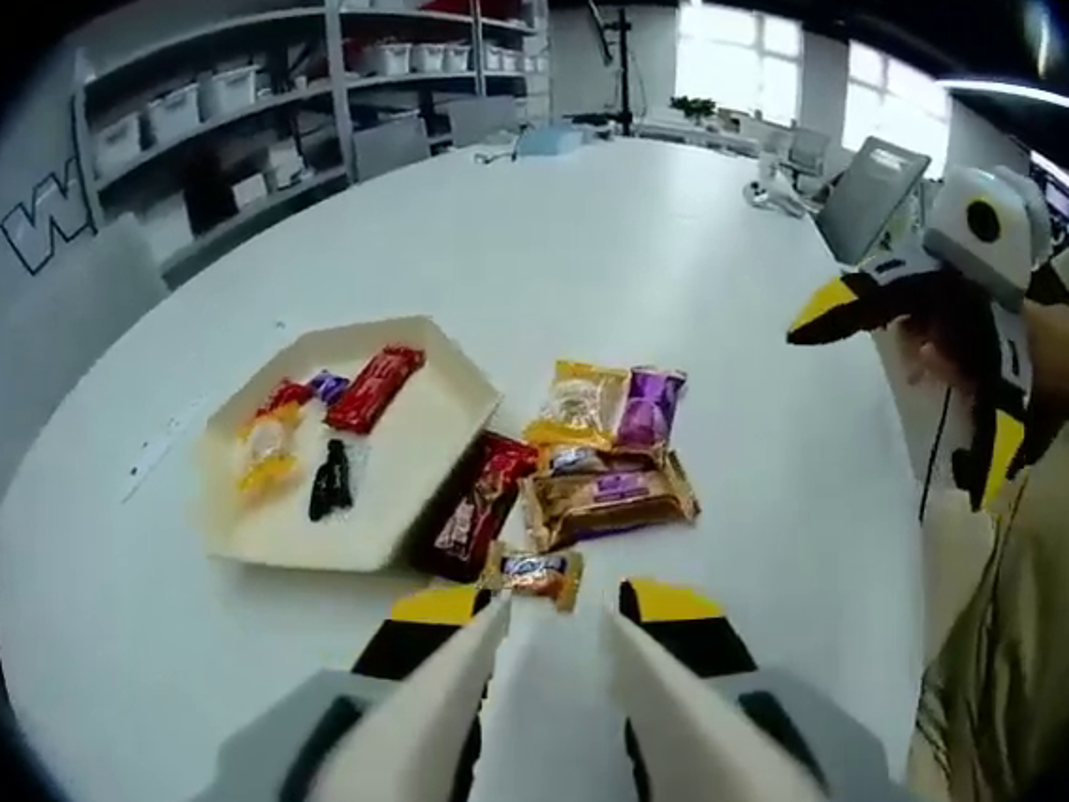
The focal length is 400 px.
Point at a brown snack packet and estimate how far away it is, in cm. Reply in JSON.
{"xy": [569, 507], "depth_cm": 18.4}
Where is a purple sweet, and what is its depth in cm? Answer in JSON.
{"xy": [648, 417], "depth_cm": 21.8}
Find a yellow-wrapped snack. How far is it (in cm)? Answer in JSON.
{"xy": [582, 409], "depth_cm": 22.5}
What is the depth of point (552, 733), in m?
0.12
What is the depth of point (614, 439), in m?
0.21
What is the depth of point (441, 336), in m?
0.26
